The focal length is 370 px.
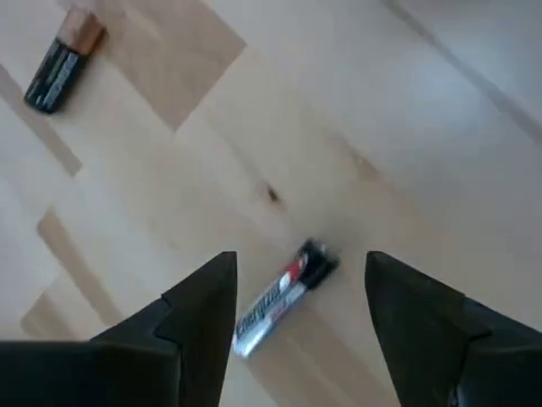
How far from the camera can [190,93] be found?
14.8cm

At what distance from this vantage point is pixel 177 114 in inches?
5.91

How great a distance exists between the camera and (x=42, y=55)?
0.17 metres

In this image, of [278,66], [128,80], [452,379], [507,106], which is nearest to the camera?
[452,379]

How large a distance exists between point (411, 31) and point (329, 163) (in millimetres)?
50

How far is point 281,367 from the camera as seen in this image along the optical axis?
0.14 m

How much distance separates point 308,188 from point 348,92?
36mm

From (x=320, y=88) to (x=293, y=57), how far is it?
0.052ft

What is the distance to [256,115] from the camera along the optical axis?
0.14m

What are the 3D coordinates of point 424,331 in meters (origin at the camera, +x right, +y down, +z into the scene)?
(0.030, 0.025, 0.072)

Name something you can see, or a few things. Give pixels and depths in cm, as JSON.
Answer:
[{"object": "silver battery", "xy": [281, 296], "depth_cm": 13.1}, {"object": "table", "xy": [464, 170], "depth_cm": 11.6}]

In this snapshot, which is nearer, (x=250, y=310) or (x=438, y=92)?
(x=438, y=92)

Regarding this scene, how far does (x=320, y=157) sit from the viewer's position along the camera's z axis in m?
0.13

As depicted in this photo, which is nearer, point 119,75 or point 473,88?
point 473,88

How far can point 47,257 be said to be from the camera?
7.00 inches

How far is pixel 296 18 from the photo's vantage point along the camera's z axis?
0.13 metres

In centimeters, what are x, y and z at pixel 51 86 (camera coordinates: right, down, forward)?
(-9.8, -5.2, 16.1)

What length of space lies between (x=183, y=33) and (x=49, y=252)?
4.83 inches
